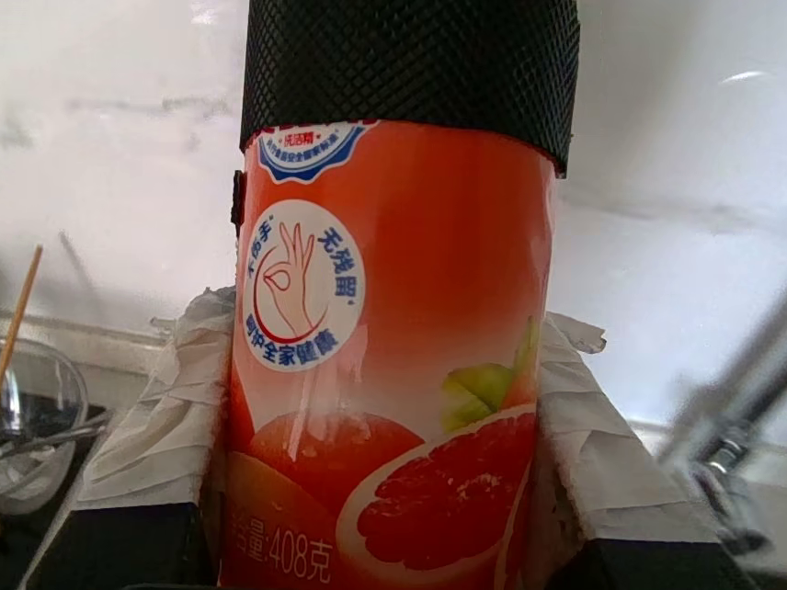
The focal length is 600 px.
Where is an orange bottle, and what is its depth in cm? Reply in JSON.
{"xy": [397, 276], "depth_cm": 8.8}
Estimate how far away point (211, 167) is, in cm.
50.8
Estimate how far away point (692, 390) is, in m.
0.573
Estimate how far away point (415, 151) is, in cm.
8.6
